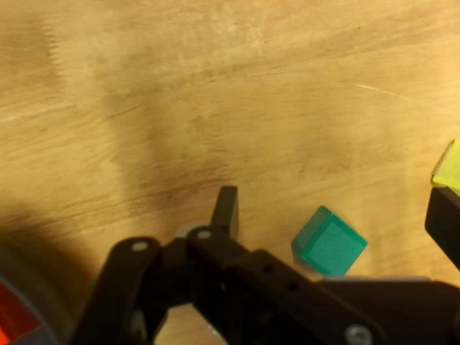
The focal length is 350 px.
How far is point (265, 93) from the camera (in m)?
0.217
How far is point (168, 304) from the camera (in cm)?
11.3
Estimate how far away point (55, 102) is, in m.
0.201
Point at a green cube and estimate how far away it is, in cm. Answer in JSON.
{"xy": [335, 244], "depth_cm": 20.5}
